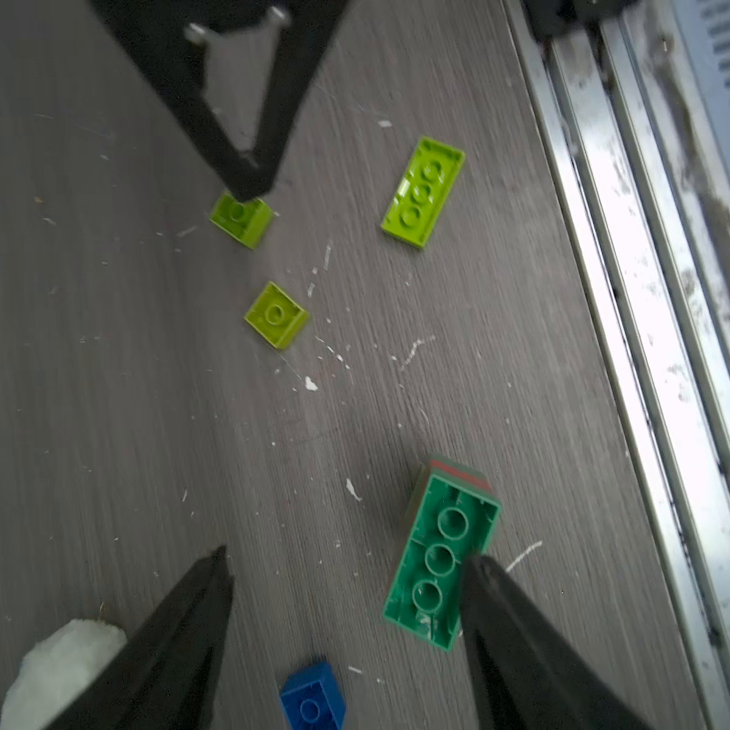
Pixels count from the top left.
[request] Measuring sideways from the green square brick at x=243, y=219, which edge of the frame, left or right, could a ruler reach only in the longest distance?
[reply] right
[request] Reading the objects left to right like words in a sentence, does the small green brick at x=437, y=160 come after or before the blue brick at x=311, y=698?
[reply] after
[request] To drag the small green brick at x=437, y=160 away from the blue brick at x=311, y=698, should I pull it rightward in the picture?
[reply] yes
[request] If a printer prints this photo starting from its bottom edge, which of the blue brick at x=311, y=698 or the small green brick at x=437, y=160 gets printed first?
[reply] the blue brick
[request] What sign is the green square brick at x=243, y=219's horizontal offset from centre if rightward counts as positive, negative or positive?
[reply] negative
